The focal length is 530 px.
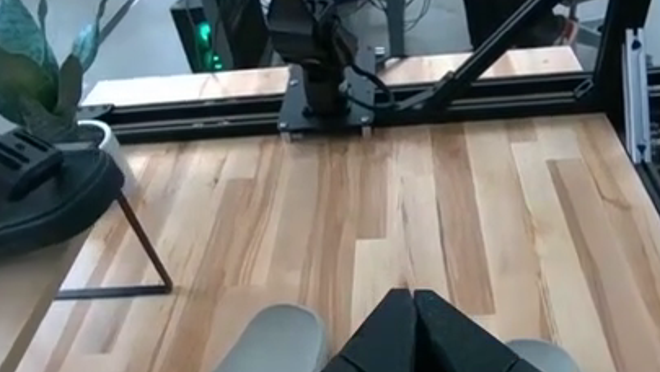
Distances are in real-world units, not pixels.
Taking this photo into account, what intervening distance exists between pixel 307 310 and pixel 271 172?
0.838 ft

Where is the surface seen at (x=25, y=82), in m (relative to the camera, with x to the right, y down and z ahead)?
(-0.304, -0.102, 0.560)

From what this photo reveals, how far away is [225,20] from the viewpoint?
1892 millimetres

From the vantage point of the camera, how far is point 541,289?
1.557ft

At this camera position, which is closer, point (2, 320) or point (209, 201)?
point (2, 320)

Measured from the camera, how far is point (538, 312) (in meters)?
0.456

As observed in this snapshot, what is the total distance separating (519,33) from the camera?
0.614 metres

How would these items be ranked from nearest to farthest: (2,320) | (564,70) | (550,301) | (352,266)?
1. (2,320)
2. (550,301)
3. (352,266)
4. (564,70)

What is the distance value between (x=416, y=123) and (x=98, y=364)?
46.8cm

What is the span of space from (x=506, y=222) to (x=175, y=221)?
37.8 cm

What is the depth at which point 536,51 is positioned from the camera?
0.794 metres

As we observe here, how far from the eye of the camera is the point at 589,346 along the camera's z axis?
423 millimetres

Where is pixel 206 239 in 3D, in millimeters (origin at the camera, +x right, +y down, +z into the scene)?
(-137, 60, 602)

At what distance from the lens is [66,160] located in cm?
37.8

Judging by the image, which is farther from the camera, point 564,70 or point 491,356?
point 564,70

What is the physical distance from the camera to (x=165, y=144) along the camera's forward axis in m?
0.764

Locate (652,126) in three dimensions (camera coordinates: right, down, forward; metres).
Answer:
(0.423, -0.079, 0.663)

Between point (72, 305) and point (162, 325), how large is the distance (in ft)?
0.362

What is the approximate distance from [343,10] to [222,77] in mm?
299

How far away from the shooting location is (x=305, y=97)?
0.752 metres

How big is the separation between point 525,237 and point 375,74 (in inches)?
13.71

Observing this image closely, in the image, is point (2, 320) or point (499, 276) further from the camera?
point (499, 276)

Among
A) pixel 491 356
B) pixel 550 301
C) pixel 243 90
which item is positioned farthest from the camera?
pixel 243 90
